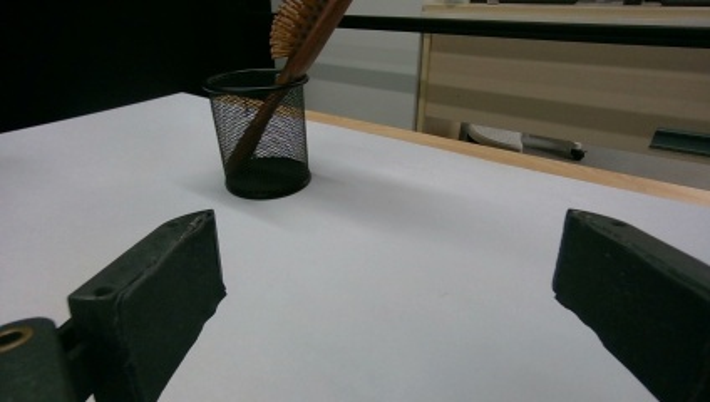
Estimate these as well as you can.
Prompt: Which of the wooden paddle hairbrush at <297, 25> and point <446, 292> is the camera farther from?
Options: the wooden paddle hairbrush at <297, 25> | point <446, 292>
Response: the wooden paddle hairbrush at <297, 25>

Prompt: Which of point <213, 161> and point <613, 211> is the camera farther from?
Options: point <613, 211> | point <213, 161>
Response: point <213, 161>

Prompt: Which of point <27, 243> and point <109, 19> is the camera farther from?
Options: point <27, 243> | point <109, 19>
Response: point <109, 19>

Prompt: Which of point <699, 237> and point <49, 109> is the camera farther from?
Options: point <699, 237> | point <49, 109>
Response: point <49, 109>

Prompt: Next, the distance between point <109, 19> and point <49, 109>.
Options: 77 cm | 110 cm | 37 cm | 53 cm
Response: 37 cm

